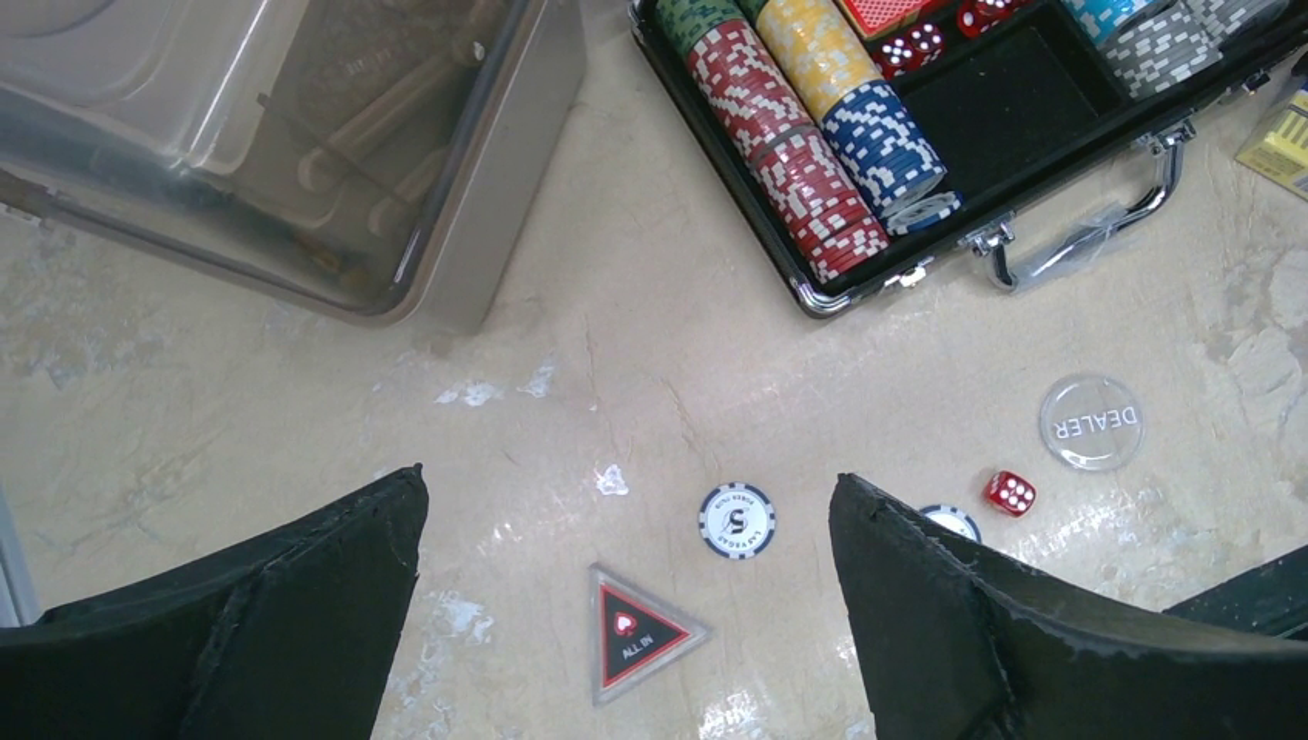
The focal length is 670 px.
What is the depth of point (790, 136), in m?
0.33
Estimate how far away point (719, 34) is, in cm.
33.8
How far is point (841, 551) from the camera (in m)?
0.14
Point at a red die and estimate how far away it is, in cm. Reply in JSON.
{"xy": [1011, 492], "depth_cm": 33.0}
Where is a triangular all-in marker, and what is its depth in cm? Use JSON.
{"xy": [647, 632], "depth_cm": 34.3}
